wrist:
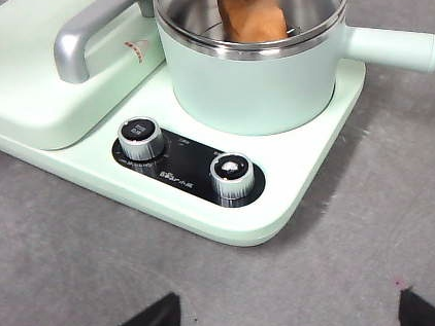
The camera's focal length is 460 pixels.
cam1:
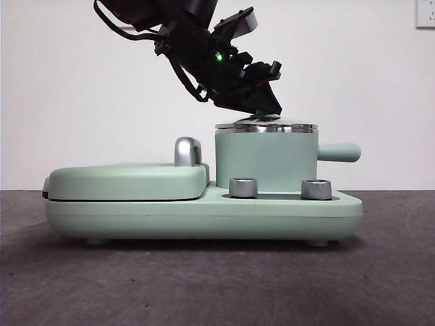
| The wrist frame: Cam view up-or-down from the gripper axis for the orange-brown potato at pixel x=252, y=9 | up |
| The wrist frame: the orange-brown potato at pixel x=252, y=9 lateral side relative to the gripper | left |
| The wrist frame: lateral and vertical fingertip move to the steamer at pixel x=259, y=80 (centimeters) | left: 2.2, up: 2.6 |
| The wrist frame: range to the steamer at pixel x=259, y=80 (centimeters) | 35.4 |
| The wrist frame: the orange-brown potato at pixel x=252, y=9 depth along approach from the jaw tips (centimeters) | 30.1 |
